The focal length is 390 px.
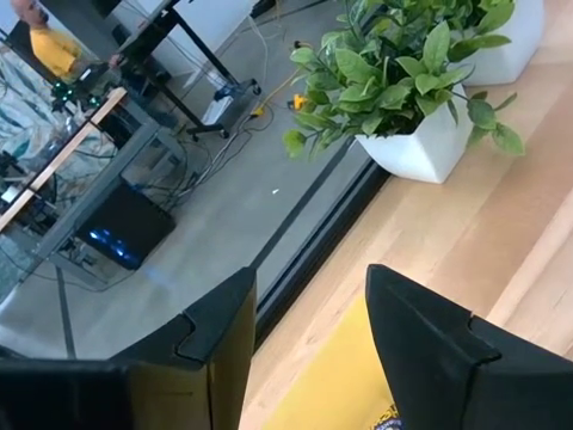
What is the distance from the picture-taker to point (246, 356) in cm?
9.0

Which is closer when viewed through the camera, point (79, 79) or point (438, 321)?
point (438, 321)

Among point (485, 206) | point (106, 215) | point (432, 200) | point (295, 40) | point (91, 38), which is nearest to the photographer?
point (485, 206)

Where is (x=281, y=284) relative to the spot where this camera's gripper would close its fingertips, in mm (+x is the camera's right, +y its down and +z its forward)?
(-10, 44, 245)

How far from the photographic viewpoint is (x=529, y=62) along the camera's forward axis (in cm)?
36.3

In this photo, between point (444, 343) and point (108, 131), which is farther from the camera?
point (108, 131)

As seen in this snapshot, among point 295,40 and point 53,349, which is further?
point 295,40

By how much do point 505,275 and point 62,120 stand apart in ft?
9.915

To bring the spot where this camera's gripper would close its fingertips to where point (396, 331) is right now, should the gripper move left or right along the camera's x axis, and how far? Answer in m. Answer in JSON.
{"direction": "right", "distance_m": 0.018}

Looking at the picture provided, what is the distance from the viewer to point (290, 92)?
2895 mm

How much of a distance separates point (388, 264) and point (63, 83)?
3102 millimetres

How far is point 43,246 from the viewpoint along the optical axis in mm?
2485

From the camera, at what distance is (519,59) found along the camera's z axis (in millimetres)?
349

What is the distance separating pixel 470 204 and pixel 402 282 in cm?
24.4

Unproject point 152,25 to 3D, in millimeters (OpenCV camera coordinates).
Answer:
(-977, -1374, 2753)

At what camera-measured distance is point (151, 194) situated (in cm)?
287.2

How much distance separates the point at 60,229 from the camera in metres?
2.467

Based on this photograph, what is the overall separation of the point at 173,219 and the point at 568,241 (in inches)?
108.62

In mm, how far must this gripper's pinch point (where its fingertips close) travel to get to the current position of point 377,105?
188

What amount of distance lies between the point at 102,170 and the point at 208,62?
4.919 ft

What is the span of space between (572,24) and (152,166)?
2.927m

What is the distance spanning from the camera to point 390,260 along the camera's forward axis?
0.319 m

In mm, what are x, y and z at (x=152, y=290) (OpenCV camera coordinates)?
(-836, 471, 2352)

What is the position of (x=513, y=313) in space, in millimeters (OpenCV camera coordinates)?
(138, 60, 239)

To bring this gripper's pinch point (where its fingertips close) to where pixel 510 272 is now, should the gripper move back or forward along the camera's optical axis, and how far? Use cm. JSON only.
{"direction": "forward", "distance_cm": 14.6}

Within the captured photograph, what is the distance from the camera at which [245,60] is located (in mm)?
3743

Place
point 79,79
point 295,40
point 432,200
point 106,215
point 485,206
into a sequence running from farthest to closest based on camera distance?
point 295,40, point 79,79, point 106,215, point 432,200, point 485,206
